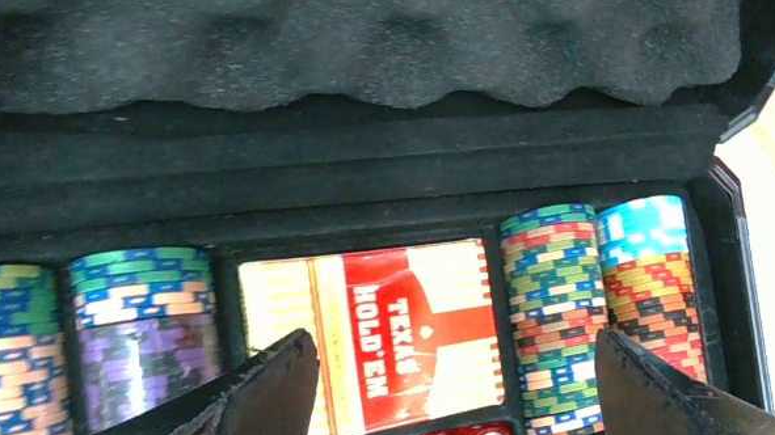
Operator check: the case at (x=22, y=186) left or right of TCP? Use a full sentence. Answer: The lateral correction needed for the case at (x=22, y=186) is to the left.
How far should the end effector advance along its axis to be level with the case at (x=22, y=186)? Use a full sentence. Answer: Moving straight along its axis, the tool tip reaches the level of the case at (x=22, y=186) after 3 cm.
